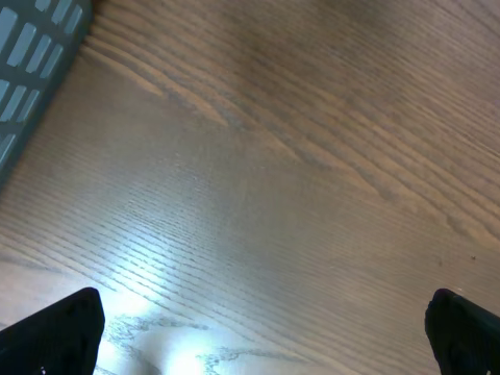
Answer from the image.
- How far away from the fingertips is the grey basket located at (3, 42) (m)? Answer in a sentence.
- From the end effector fingertips to the grey basket located at (3, 42) it is 0.198 metres.
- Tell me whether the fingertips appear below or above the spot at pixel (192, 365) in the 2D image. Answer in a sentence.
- In the 2D image, the fingertips are above the spot at pixel (192, 365).
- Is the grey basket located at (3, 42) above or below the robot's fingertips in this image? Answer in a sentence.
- In the image, the grey basket located at (3, 42) is above the robot's fingertips.
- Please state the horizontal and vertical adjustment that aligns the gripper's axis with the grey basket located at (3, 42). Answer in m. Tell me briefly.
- It's 0.140 metres to the left and 0.063 metres up.
